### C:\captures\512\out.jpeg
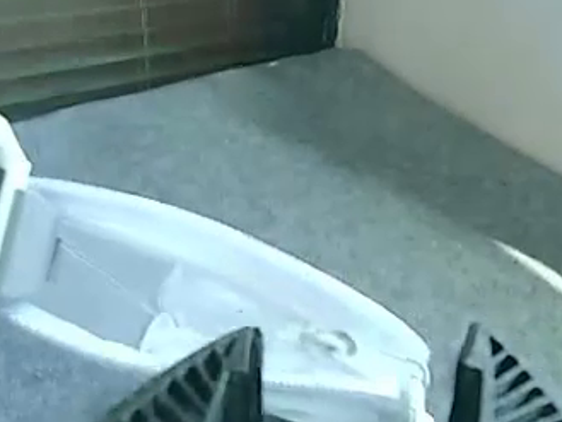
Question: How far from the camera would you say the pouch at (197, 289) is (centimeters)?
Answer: Depth: 22.6 cm.

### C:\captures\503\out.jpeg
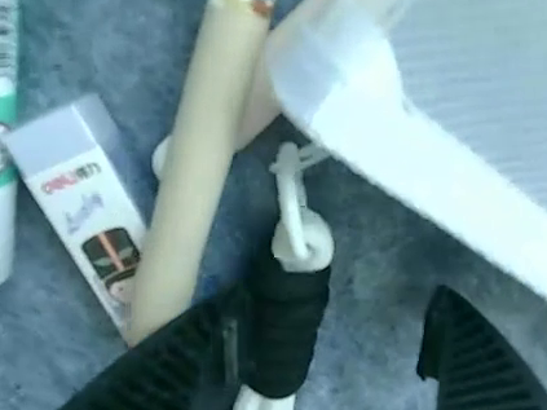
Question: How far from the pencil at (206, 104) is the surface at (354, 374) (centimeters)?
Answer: Roughly 7.1 cm in a straight line.

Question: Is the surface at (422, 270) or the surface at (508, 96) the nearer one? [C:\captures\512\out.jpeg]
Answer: The surface at (422, 270) sits closer.

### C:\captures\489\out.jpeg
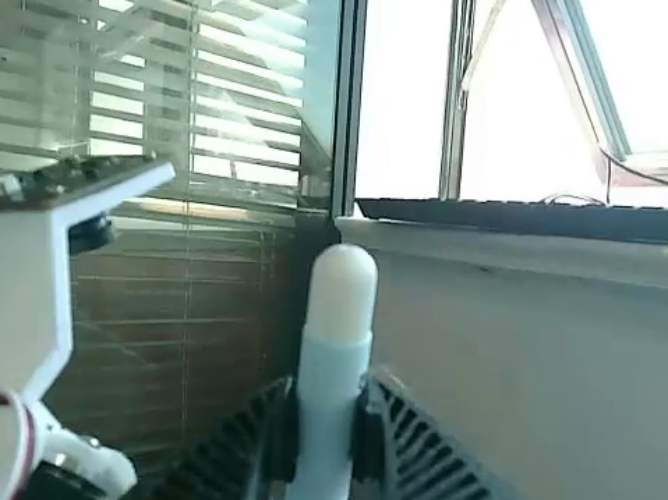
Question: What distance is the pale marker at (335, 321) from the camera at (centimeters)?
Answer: Close to 11.4 cm.

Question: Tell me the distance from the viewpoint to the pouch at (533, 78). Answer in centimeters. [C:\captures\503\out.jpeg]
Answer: 10.9 cm from the camera.

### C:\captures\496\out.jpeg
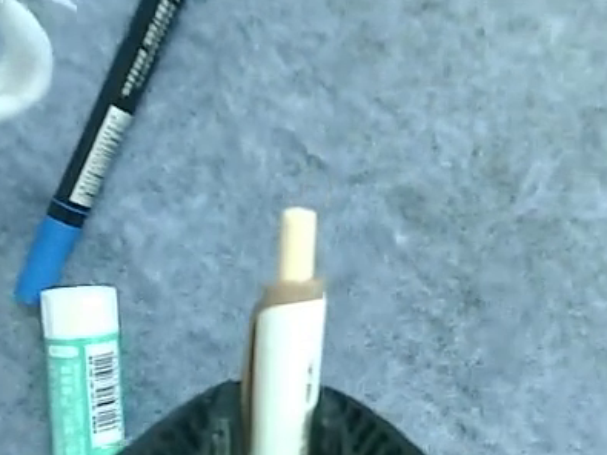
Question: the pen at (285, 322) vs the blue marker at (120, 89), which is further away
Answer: That would be the blue marker.

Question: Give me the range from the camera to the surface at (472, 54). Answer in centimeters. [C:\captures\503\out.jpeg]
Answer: The depth is 10.8 cm.

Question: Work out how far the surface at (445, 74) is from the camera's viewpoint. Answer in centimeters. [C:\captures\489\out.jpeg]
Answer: 78.7 cm.

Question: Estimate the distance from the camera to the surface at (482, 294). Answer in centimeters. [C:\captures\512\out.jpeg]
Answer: The depth is 45.3 cm.

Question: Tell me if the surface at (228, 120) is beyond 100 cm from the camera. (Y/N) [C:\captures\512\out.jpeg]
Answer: N

